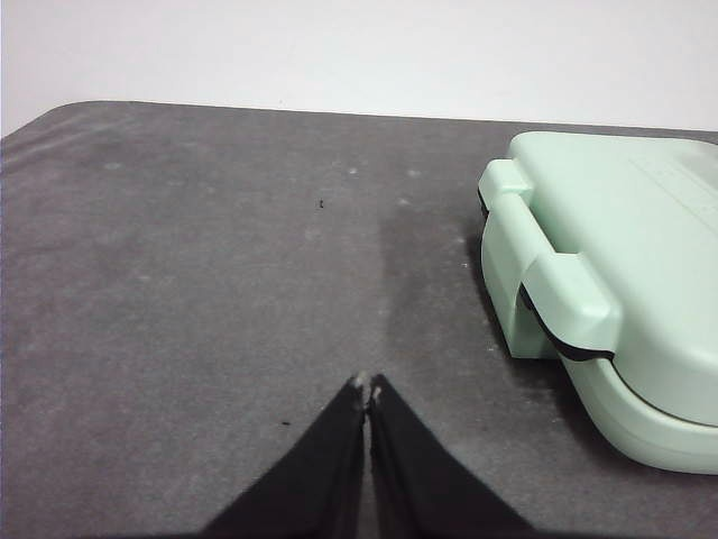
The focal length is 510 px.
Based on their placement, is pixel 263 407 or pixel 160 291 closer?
pixel 263 407

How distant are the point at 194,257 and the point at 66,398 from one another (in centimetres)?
13.9

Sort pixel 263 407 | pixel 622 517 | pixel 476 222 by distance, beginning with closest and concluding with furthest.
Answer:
1. pixel 622 517
2. pixel 263 407
3. pixel 476 222

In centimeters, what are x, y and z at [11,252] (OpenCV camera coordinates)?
(-25.6, -1.3, 36.8)

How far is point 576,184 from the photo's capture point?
30.5 centimetres

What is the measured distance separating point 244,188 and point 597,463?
1.200ft

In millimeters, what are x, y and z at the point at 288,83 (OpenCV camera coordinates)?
(-103, -245, 671)

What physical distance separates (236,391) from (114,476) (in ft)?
0.22

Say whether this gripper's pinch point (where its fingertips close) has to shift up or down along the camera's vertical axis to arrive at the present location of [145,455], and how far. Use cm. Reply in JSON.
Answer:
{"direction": "down", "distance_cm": 5.9}

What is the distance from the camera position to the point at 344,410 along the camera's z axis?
0.324ft

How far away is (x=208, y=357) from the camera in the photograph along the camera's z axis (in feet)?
0.95

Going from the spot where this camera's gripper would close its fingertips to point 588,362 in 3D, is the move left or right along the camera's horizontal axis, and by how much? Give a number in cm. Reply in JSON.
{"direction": "right", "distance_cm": 10.0}

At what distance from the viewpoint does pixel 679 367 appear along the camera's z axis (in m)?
0.19

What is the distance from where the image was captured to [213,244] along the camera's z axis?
1.286 feet

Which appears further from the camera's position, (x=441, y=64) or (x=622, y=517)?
(x=441, y=64)

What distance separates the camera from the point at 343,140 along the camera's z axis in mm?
604

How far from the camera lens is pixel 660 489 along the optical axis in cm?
23.6

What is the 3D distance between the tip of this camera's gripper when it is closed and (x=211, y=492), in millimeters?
133

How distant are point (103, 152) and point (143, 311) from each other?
0.29m

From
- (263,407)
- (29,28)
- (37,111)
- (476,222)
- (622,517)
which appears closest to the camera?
(622,517)

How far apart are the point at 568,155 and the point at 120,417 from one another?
31.2 centimetres

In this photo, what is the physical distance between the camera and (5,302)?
32.1cm

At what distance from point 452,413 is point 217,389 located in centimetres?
12.5

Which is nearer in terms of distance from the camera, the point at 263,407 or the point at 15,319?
the point at 263,407

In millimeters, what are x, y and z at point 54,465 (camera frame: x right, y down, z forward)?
(-140, 88, 229)

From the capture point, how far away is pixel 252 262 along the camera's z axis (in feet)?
1.23

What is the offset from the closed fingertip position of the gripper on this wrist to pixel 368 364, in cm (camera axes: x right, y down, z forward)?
(0.1, 2.7, 16.1)
